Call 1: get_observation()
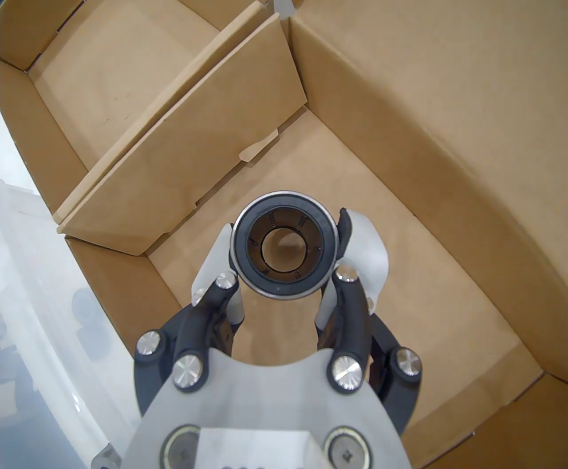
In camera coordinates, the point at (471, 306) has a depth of 14.8 cm.
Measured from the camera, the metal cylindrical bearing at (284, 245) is 17.7 cm away.
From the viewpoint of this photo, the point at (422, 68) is 9.1 cm away.
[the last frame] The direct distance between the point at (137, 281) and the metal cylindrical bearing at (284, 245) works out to 12.2 cm.
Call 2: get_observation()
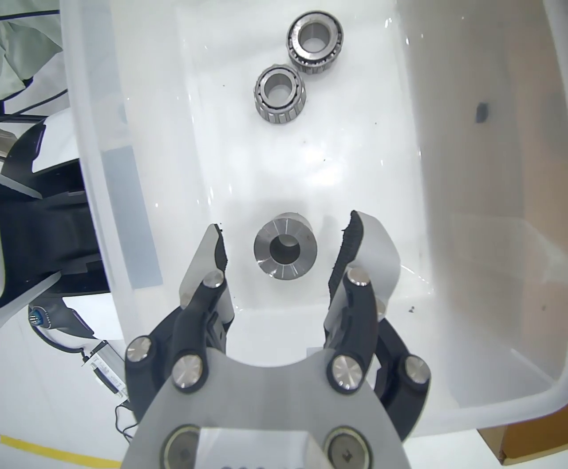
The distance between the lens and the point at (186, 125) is 17.1 cm.
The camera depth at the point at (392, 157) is 15.4 cm.
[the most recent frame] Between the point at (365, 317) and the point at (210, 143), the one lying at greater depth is the point at (210, 143).
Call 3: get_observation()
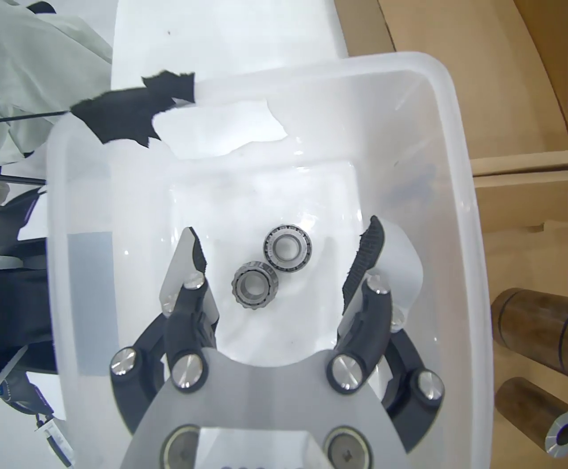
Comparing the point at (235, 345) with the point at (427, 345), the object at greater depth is the point at (235, 345).
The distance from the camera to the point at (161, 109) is 10.2 cm.
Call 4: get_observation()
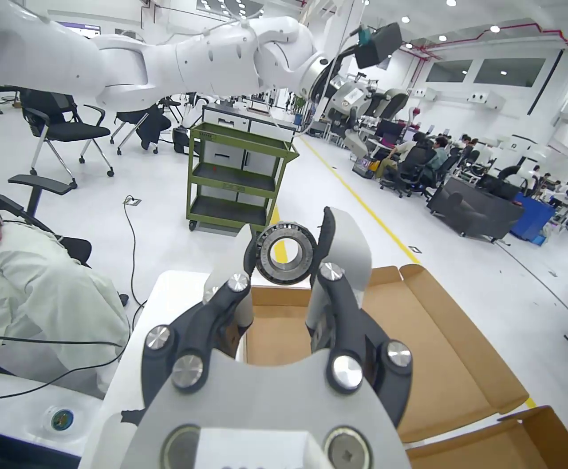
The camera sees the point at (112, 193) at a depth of 183.9 cm.
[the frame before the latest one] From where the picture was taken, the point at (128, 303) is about 19.0 cm away.
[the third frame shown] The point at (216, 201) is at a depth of 19.0 cm.
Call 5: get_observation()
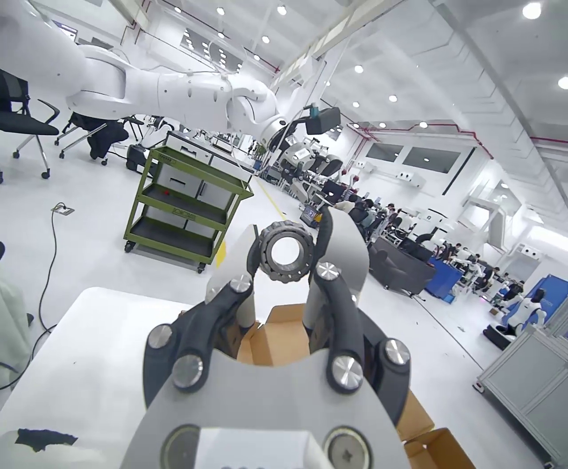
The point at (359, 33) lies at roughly 387.5 cm from the camera.
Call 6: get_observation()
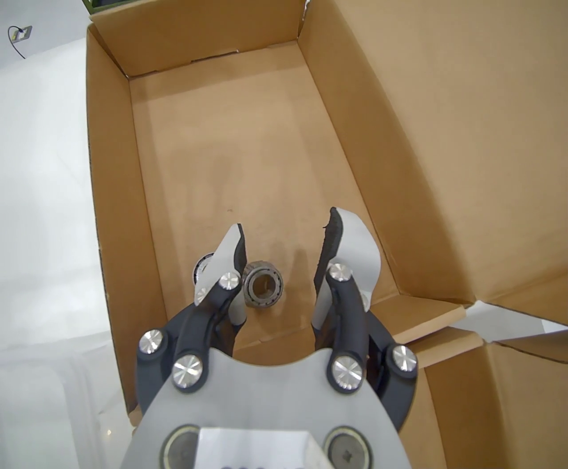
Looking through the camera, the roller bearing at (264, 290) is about 17.0 cm away.
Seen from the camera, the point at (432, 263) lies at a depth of 14.5 cm.
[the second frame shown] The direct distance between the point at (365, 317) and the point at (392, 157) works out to 13.0 cm.
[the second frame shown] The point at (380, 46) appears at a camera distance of 14.4 cm.
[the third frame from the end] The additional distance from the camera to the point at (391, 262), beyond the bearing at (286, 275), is 194.1 cm.
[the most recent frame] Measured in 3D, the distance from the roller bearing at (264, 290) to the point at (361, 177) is 13.4 cm.
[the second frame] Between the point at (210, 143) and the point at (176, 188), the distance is 4.7 cm.
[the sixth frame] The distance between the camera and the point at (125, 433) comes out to 15.9 cm.
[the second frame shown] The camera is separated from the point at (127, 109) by 17.6 cm.
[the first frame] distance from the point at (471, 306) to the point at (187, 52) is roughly 33.7 cm
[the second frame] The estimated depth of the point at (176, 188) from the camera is 18.0 cm.
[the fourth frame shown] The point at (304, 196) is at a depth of 267.0 cm.
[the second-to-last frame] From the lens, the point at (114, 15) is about 491.4 cm away.
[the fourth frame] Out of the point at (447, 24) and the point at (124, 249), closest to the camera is the point at (124, 249).
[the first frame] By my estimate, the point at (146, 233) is 17.8 cm from the camera.
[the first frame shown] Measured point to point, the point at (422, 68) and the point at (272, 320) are 18.8 cm apart.
